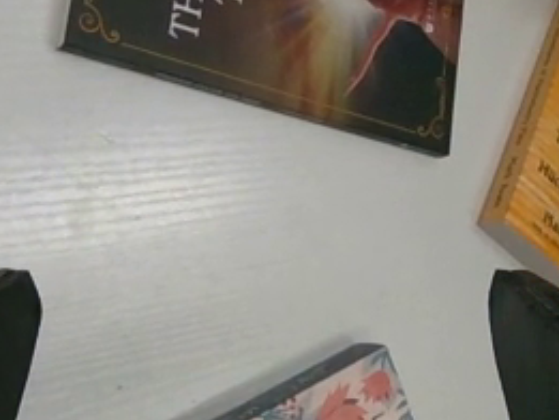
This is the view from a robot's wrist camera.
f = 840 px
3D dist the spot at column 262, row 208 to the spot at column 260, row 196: 6 millimetres
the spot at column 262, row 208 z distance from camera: 374 millimetres
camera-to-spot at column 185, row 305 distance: 348 millimetres
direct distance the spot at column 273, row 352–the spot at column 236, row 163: 84 millimetres
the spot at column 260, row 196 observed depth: 374 millimetres
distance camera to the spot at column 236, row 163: 369 millimetres
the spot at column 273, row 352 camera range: 370 millimetres
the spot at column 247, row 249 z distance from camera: 368 millimetres
